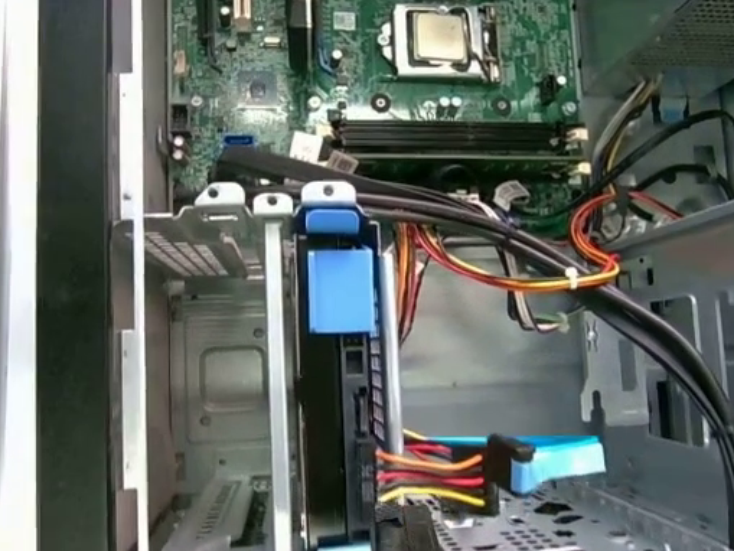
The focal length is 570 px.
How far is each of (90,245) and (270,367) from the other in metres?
0.062

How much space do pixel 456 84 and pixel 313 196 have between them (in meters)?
0.201

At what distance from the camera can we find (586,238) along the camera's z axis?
1.081 feet

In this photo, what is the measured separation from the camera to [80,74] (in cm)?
16.4

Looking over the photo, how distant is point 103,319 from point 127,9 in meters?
0.094

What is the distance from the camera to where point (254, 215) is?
0.593ft

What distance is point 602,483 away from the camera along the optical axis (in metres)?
0.329

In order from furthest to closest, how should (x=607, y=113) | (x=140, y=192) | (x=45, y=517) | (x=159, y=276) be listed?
(x=607, y=113)
(x=159, y=276)
(x=140, y=192)
(x=45, y=517)

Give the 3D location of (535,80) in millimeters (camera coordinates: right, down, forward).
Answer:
(104, -120, 357)

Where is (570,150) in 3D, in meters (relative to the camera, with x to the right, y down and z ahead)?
(0.117, -0.072, 0.331)

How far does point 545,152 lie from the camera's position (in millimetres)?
346

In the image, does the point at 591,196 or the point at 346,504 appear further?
the point at 591,196

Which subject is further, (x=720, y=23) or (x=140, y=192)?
(x=720, y=23)

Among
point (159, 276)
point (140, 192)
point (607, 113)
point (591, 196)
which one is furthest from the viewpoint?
point (607, 113)

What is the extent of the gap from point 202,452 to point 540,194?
9.74 inches

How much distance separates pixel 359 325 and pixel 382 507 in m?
0.056

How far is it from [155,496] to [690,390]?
0.751 ft

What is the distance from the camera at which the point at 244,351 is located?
1.064ft

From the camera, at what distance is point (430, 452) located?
0.614 feet

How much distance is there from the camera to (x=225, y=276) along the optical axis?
314 millimetres

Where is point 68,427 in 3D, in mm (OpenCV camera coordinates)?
(-80, 41, 150)

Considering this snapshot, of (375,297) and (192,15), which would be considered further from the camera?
(192,15)

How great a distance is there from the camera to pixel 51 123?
16.0 cm
